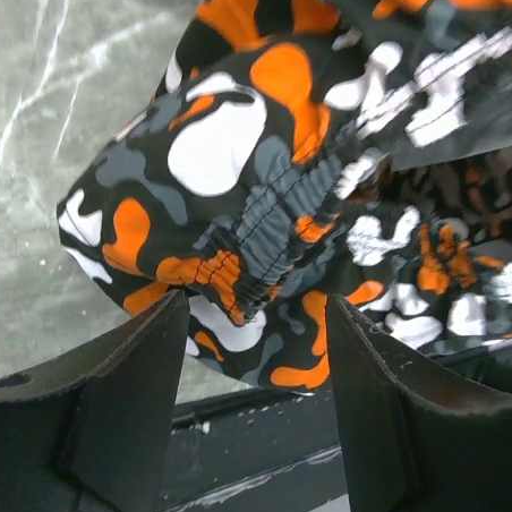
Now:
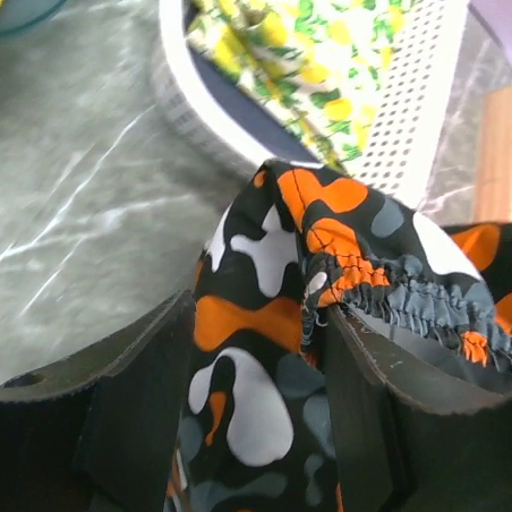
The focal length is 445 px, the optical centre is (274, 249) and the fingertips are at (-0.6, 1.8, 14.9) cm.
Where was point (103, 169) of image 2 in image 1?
[73, 5]
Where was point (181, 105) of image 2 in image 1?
out of view
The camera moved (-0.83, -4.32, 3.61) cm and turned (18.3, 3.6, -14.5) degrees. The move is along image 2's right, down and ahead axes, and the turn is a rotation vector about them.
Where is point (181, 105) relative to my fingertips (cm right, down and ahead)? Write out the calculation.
Same point in image 1: out of view, so can't triangulate
Depth by eye: about 27.2 cm
Right of the camera = (x - centre x) * depth / focal length = (181 - 274) * 27.2 / 445 = -5.7 cm
Down from the camera = (y - centre y) * depth / focal length = (105 - 249) * 27.2 / 445 = -8.8 cm
From the fingertips = (right, down, depth) - fingertips = (-5.7, -8.8, 27.2) - (-0.6, 1.8, 14.9) = (-5.1, -10.6, 12.3) cm
Would closing now pinch that exact spot? no
